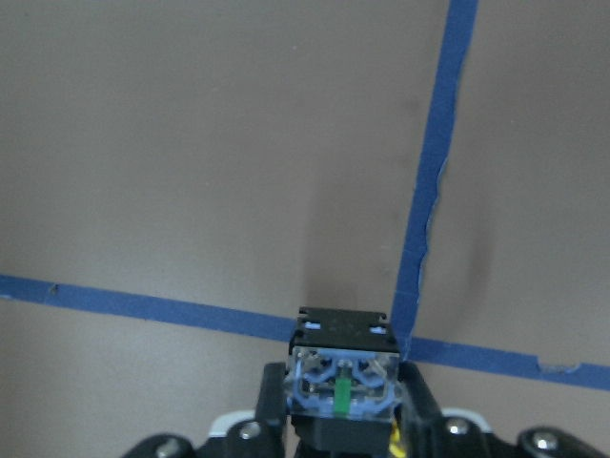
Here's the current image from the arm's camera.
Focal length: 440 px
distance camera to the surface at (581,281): 166 mm
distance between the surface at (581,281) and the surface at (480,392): 57 mm
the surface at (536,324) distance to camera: 169 mm
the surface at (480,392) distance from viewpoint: 175 mm
